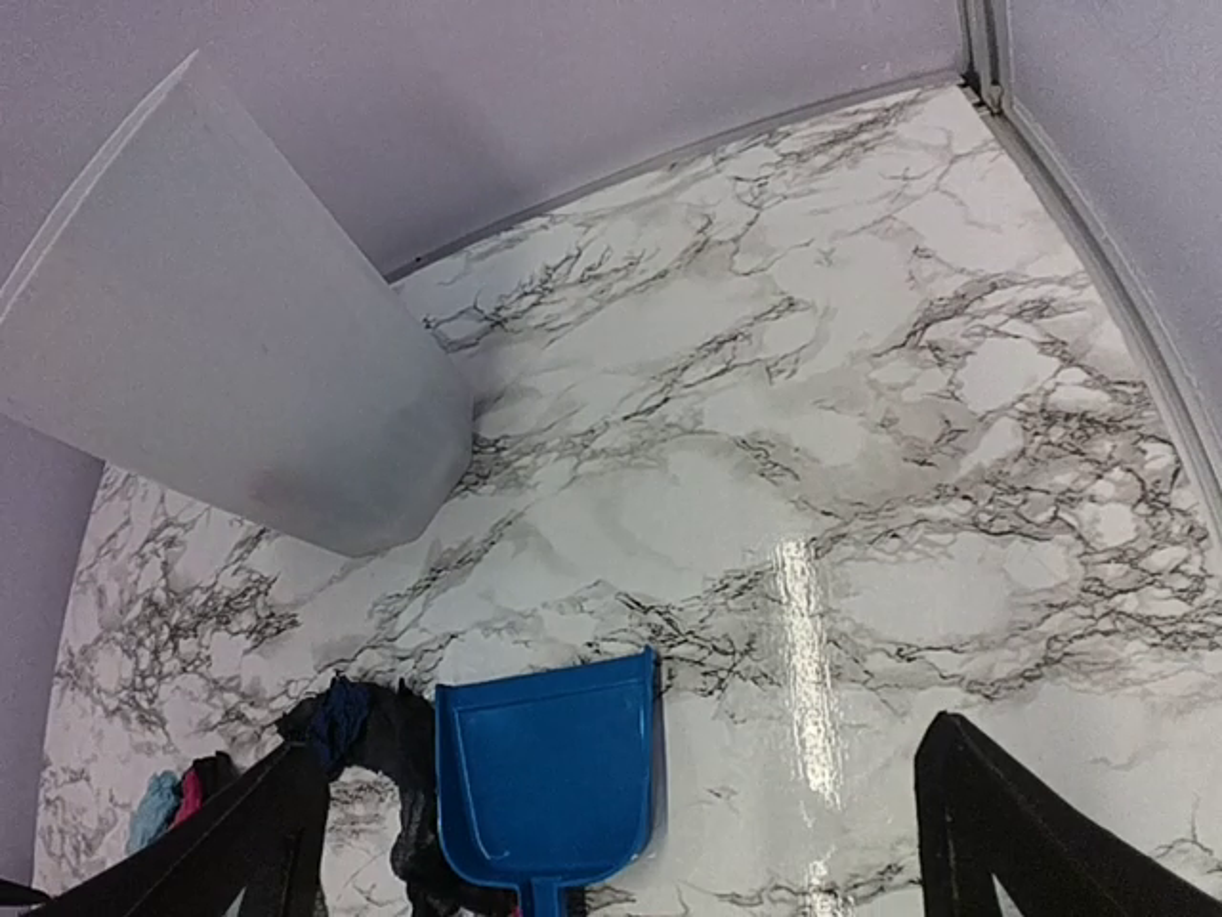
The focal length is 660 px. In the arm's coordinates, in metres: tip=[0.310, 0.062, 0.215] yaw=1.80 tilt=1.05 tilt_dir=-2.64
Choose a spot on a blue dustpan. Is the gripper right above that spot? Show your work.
Blue dustpan: pixel (545, 755)
Spot straight below the gripper: (800, 789)
Gap right in the image ≈ -0.128 m
Gap up in the image ≈ 0.025 m
Image right, in the arm's axes = (cos(yaw), sin(yaw)) = (cos(1.80), sin(1.80)) = (-0.227, 0.974)
Image up, in the arm's axes = (-sin(yaw), cos(yaw)) = (-0.974, -0.227)
Move = gap right * image right + gap up * image up = -0.128 * (-0.227, 0.974) + 0.025 * (-0.974, -0.227) = (0.005, -0.130) m
Goal = tip + move = (0.310, 0.062) + (0.005, -0.130) = (0.315, -0.068) m
Distance to move = sqrt(0.005^2 + (-0.130)^2) = 0.130 m
Lined up (within 0.02 m)? 0.130 >= 0.02, so no
